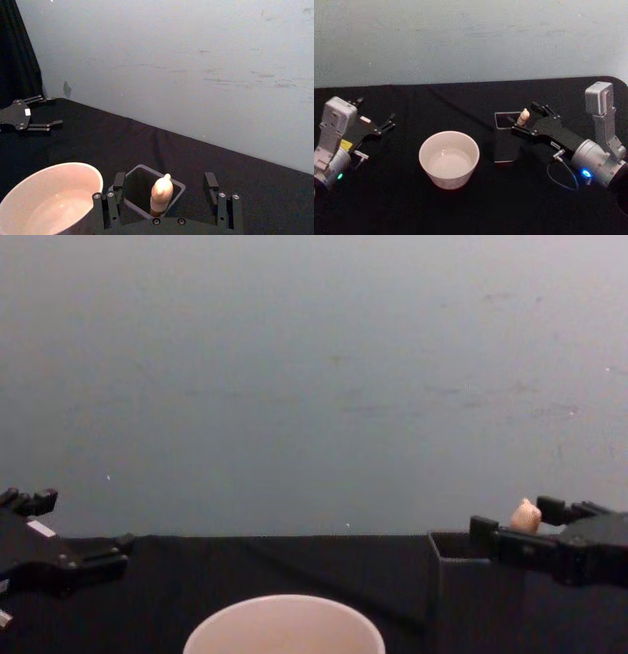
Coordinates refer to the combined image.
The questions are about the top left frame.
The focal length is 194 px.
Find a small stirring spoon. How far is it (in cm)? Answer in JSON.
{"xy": [161, 193], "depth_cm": 14.8}
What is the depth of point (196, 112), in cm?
47.8
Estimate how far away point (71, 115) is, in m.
0.68
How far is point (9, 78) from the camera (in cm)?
85.9
